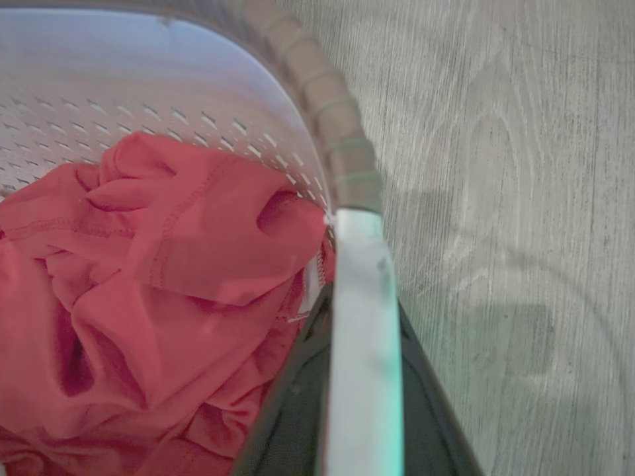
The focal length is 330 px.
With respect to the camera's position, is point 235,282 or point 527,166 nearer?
point 235,282

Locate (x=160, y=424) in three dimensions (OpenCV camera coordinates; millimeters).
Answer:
(-81, 96, 175)

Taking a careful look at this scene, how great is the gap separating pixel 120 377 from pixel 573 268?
26.6 cm

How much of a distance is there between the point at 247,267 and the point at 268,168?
0.137 ft

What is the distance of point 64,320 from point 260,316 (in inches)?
4.33

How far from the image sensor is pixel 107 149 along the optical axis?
0.168 m

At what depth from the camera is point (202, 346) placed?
156 mm

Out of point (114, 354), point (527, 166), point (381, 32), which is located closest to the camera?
point (114, 354)

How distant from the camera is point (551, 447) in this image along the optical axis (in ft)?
0.597

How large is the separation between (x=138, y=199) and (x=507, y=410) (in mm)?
239

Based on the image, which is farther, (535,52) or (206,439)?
(535,52)

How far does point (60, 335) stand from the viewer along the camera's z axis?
0.179 metres

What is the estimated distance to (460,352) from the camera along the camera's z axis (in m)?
0.199

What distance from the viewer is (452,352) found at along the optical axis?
0.657ft

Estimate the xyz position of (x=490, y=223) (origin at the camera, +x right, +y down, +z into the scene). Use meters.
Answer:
(0.113, -0.010, 0.203)

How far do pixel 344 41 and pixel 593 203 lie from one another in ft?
0.660

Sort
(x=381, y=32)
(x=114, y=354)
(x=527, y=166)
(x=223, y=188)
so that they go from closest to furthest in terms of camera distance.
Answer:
(x=223, y=188) < (x=114, y=354) < (x=527, y=166) < (x=381, y=32)

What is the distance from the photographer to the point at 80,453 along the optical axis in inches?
7.13

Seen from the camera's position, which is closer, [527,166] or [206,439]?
[206,439]

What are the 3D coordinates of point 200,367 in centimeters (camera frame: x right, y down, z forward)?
(-5.4, 6.0, 15.7)

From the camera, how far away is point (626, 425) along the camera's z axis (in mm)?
174

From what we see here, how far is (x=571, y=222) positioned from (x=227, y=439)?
0.789ft

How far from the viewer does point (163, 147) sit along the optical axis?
151 millimetres
